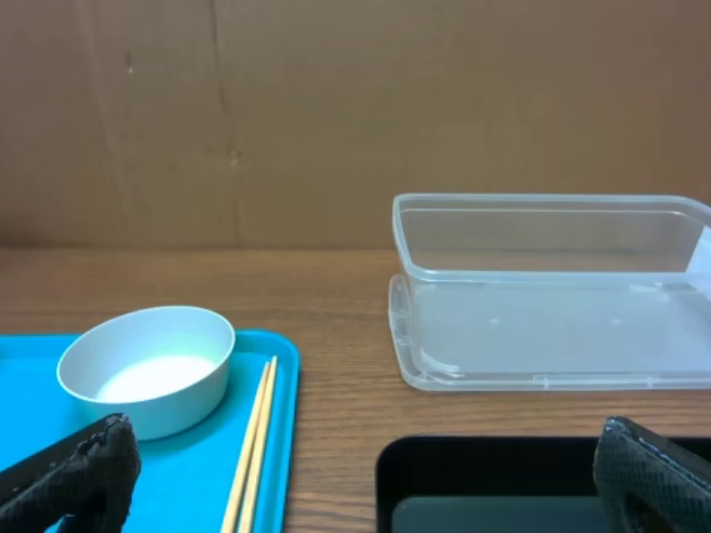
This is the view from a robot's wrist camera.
Measure the straight-line distance from the spot at pixel <54, 295> to the spot at pixel <474, 212>. (in mm) A rough figure will do. Return JSON.
=> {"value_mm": 464}
Estimate how far from the lens the spot at pixel <474, 212> is. (in mm) A rough figure will do. Return JSON.
=> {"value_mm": 492}
What's the distance to the spot at pixel <54, 295> from the camera position? (in mm) A rough figure will do. Return JSON.
=> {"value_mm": 530}
Tell me how far into the scene the spot at pixel <94, 474> sits, measured from the camera. (in mm) A rough figure will do. Return JSON.
=> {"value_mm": 81}
Need depth of the spot at pixel <147, 37> from the camera. (in mm) A rough figure will do. Return JSON.
=> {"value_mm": 529}
